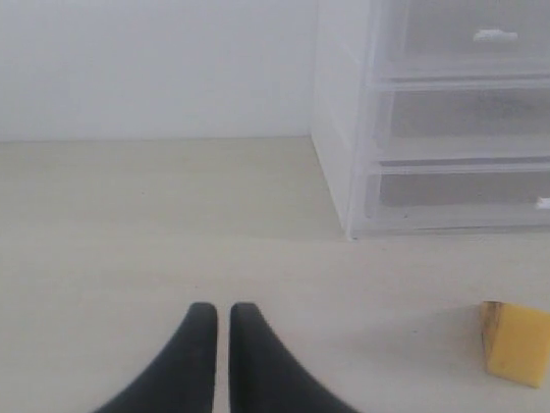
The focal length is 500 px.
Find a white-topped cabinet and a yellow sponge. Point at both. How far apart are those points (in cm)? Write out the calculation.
White-topped cabinet: pixel (343, 153), depth ~ 48.2 cm
Yellow sponge: pixel (518, 344), depth ~ 32.6 cm
Gap across the image ~ 16.3 cm
Depth gap = 48.2 - 32.6 = 15.6 cm
Distance = sqrt(gap across the image**2 + depth gap**2) = sqrt(16.3**2 + 15.6**2) = 22.6 cm
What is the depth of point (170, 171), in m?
0.612
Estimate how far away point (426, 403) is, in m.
0.321
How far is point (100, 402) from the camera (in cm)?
33.1
